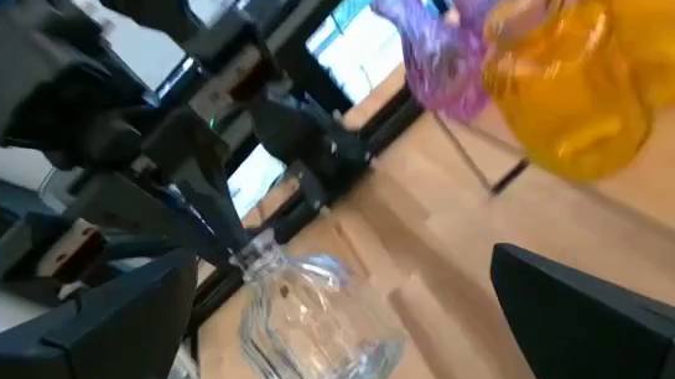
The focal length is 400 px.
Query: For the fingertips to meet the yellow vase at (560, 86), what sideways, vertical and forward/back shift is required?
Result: 4.2 inches to the right; 1.5 inches up; 3.7 inches forward.
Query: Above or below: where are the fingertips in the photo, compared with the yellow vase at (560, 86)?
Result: Below.
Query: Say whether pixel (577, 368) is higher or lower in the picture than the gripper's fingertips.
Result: Lower.
